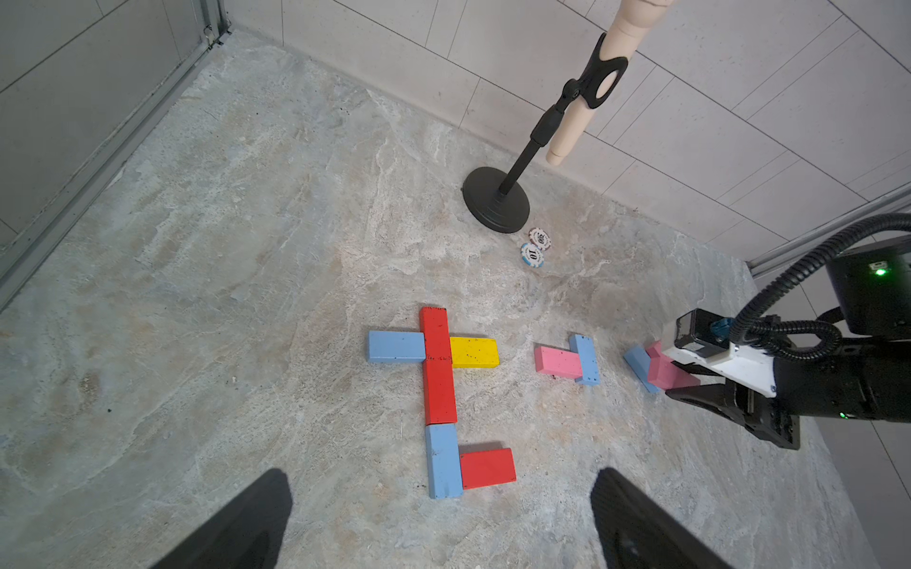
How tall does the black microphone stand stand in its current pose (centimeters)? As it sits, the black microphone stand is 20.3 cm tall.
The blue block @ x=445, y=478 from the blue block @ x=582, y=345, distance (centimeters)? A straight line from the blue block @ x=445, y=478 to the blue block @ x=582, y=345 would be 24.5 cm long.
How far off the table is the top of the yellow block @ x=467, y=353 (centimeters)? The top of the yellow block @ x=467, y=353 is 1.5 cm above the table.
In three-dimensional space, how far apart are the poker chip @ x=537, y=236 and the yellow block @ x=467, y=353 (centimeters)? The yellow block @ x=467, y=353 lies at a distance from the poker chip @ x=537, y=236 of about 24.0 cm.
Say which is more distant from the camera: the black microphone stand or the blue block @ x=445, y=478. Of the black microphone stand and the blue block @ x=445, y=478, the one sitting further away is the black microphone stand.
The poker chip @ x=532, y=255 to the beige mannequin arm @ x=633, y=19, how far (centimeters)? The estimated distance from the beige mannequin arm @ x=633, y=19 to the poker chip @ x=532, y=255 is 26.3 cm.
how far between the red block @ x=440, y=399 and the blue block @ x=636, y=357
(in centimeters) A string stretched from the red block @ x=440, y=399 to the blue block @ x=636, y=357 would measure 31.3 cm.
